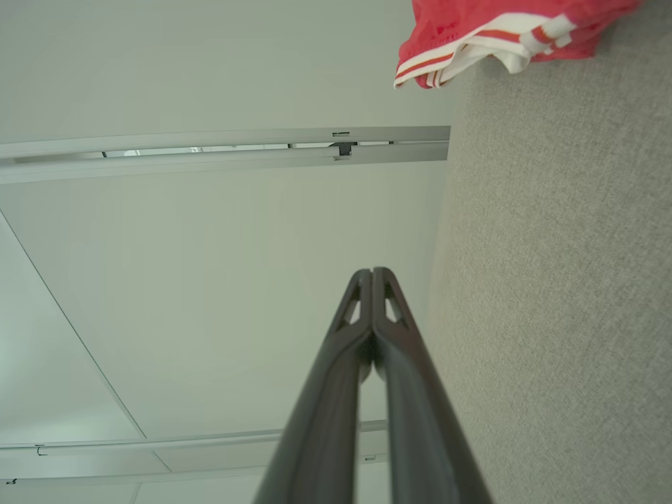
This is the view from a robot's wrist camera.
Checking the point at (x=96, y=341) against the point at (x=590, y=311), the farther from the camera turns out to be the point at (x=96, y=341).
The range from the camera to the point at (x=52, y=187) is 674 millimeters.
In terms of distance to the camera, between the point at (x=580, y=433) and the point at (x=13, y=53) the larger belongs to the point at (x=13, y=53).
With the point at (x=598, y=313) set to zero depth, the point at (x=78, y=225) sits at 561 millimeters.
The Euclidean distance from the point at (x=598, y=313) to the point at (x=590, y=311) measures 5 millimeters.
